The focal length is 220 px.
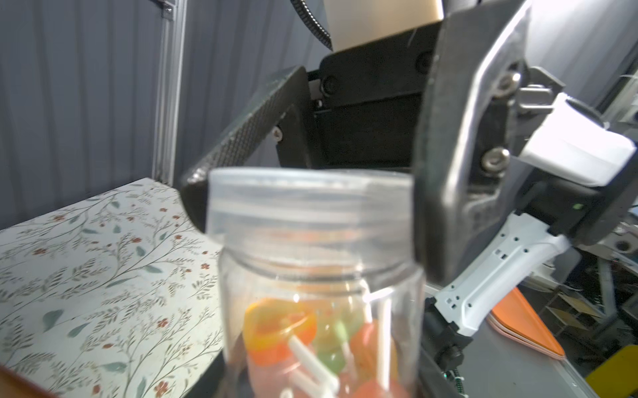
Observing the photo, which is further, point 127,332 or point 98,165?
point 98,165

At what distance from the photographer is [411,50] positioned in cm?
7.9

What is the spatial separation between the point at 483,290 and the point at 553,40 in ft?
1.668

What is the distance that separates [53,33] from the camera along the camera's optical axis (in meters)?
0.368

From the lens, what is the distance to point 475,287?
348mm

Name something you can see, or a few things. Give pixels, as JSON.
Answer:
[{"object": "candies", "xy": [279, 327]}, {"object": "clear plastic jar", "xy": [321, 310]}, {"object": "translucent screw lid", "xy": [308, 203]}]

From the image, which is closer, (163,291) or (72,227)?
(163,291)

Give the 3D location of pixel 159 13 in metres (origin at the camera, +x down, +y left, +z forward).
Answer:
(-0.410, 0.377, 0.529)

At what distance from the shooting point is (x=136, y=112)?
0.558 meters

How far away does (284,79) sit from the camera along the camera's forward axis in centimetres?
9.1

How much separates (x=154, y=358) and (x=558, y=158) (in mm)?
538

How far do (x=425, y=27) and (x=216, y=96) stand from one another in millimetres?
658

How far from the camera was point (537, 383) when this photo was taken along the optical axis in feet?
1.720

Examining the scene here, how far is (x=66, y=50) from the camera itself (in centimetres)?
39.0

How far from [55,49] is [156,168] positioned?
1.134 ft

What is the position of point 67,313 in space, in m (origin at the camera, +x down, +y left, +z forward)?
(0.155, 0.358, 0.318)

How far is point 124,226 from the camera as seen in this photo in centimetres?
48.0

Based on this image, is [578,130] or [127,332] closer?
[578,130]
